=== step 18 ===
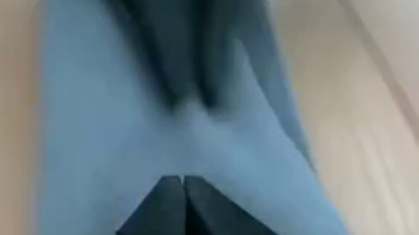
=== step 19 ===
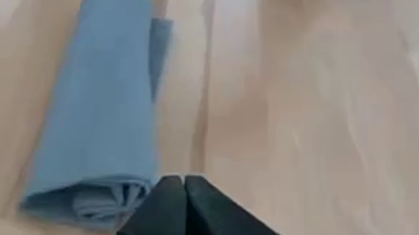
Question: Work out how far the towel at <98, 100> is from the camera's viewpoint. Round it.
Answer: I'd say 30 centimetres.

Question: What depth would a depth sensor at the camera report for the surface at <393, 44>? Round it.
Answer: About 47 centimetres.

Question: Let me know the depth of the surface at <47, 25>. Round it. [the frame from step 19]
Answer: It's about 39 centimetres away.

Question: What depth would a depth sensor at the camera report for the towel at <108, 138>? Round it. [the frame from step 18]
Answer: About 14 centimetres.

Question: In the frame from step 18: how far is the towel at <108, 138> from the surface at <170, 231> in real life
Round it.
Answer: Straight line: 7 centimetres.

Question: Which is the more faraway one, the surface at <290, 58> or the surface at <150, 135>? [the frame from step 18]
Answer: the surface at <290, 58>

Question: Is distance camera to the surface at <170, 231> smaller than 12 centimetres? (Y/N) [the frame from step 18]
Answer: Y

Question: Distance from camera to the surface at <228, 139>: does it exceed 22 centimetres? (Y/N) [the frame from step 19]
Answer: Y

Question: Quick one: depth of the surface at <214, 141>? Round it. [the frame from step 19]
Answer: 35 centimetres.

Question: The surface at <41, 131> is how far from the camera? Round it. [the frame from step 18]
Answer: Looks like 14 centimetres.

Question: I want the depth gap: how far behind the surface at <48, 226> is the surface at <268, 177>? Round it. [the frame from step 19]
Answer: The surface at <268, 177> is 6 centimetres farther back.

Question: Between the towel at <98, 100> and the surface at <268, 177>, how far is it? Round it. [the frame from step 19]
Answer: About 13 centimetres apart.

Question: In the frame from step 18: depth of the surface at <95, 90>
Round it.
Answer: Roughly 16 centimetres.

